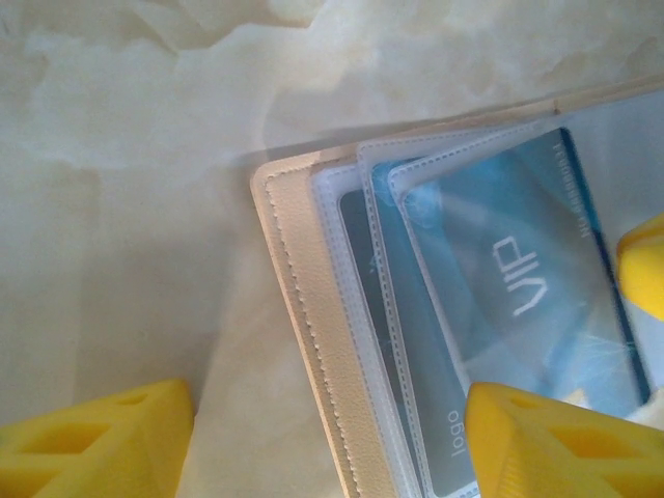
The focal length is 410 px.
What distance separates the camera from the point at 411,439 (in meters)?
0.104

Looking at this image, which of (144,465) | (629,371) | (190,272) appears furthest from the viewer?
(629,371)

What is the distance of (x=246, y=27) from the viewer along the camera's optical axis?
0.101 metres

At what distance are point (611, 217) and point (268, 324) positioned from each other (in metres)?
0.116

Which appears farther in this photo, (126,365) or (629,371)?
(629,371)

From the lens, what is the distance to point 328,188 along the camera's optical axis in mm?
103

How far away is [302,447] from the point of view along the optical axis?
104 millimetres

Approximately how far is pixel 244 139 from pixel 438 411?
3.32 inches

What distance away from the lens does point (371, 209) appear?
0.331 feet

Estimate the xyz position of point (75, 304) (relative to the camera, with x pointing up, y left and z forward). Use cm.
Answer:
(-1.1, 5.5, 8.8)

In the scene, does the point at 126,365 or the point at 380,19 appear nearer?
the point at 126,365

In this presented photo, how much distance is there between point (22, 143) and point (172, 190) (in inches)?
1.23

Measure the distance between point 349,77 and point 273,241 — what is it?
0.049 metres

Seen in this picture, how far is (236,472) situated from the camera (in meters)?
0.099

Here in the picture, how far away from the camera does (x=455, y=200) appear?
0.104 metres

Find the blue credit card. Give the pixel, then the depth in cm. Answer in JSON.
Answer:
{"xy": [519, 280], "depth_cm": 10.9}

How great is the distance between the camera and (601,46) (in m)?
0.140

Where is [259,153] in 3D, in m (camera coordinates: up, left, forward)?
(0.025, 0.016, 0.102)
